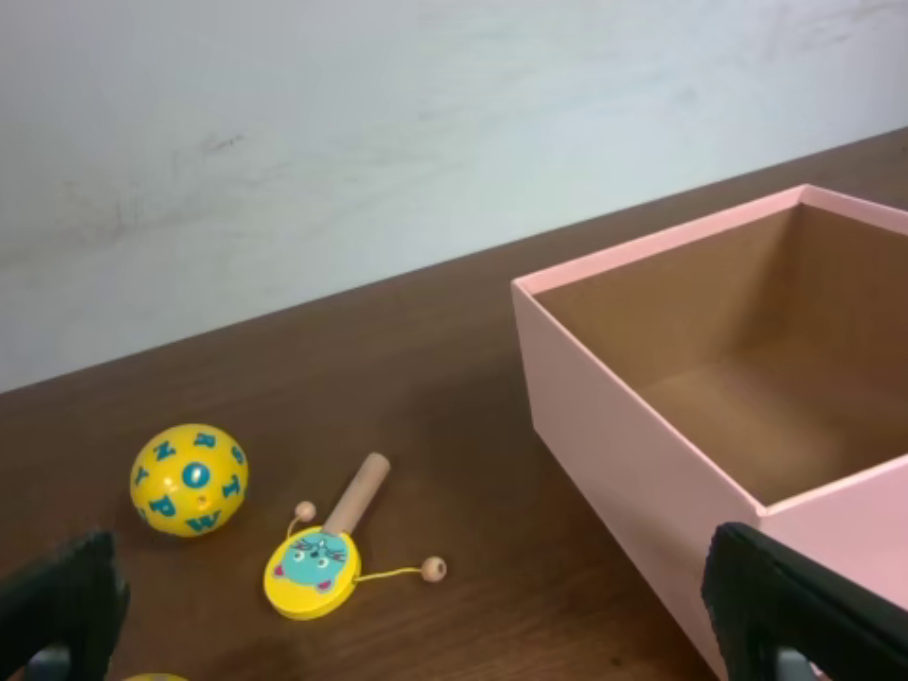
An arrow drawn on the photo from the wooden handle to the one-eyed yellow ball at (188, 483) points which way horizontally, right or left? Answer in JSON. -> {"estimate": "left"}
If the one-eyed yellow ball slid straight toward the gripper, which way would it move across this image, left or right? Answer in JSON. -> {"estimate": "right"}
